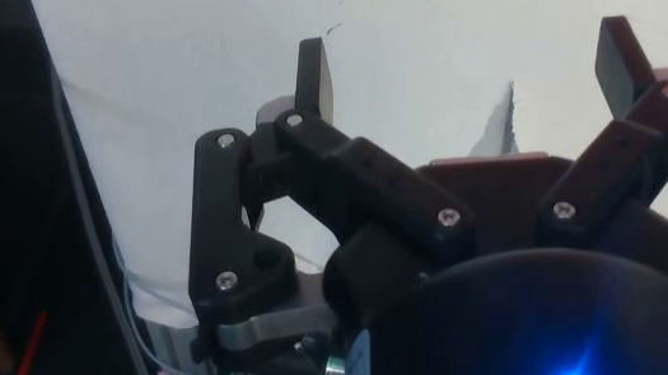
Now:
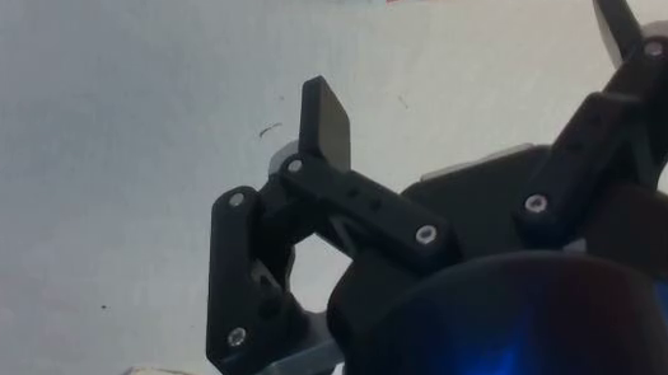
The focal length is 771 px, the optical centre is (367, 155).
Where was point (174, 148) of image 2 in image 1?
[268, 47]
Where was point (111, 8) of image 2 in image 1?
out of view
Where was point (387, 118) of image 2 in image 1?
[419, 15]
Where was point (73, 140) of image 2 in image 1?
[198, 44]
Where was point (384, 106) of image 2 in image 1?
[416, 4]
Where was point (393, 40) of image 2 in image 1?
out of view
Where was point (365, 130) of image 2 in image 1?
[404, 25]
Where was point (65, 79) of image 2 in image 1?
out of view
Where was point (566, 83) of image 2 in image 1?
out of view
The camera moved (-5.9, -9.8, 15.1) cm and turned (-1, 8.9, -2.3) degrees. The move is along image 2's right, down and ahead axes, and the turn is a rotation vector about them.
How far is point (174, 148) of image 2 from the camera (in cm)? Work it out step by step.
Same point in image 1: (268, 47)
Lens distortion: small
Corrected for the turn = (268, 47) rotated by (1, -8.9, 2.3) degrees = (147, 23)
Disparity in y = 23 − 148 = -125 px
Pixels from centre = 23 − 155 = -132 px
Depth = (focal length × move down − pixels from centre × move ahead) / disparity = (771 × (-9.8) − (-132) × 15.1) / (-125) = (-7555.8 − (-1993.2)) / (-125) = -5562.6 / (-125) = 44.5 cm
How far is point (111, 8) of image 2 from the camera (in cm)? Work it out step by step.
Same point in image 1: out of view, so can't triangulate
Depth ≈ 37.8 cm
